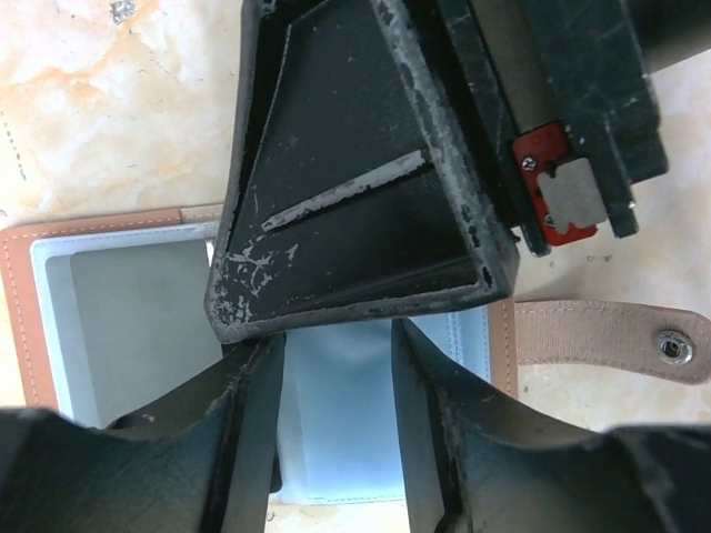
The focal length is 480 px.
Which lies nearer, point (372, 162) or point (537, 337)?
point (372, 162)

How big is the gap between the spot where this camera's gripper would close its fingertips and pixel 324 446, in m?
0.04

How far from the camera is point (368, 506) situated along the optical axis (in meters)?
0.17

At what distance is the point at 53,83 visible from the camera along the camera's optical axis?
0.14m

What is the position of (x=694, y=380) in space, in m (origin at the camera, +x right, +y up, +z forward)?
(0.106, -0.036, 0.153)

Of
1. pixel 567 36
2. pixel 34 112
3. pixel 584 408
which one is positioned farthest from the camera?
pixel 584 408

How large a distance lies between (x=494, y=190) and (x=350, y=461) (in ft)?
0.38

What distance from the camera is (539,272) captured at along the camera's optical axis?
6.22 inches

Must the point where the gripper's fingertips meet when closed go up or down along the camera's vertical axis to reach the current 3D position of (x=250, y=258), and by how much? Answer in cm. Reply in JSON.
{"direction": "up", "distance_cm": 2.1}

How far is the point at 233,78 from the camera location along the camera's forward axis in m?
0.14

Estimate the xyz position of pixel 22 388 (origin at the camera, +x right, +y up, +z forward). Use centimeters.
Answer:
(-11.3, -4.1, 15.6)

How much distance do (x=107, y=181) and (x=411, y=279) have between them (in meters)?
0.11

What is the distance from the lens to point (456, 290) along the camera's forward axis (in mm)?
78

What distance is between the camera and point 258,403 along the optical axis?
97 millimetres

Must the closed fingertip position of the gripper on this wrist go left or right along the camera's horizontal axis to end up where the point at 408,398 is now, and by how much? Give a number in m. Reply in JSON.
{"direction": "right", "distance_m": 0.018}

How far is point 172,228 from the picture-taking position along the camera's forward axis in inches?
5.78

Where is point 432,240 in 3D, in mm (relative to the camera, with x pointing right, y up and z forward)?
(13, 4, 83)

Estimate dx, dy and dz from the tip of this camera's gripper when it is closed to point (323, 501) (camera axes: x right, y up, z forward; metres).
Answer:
(-0.005, -0.061, 0.014)

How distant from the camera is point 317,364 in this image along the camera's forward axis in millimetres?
155

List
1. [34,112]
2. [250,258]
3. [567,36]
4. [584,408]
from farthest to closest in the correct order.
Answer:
[584,408]
[34,112]
[250,258]
[567,36]

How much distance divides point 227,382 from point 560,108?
72 millimetres

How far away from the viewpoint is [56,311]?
15.1cm

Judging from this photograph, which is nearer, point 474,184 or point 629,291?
point 474,184

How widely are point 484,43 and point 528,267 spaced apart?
0.320 feet

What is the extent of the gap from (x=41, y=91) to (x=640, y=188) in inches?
7.49

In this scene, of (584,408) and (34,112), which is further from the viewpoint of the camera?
(584,408)

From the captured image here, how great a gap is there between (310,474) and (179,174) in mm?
107
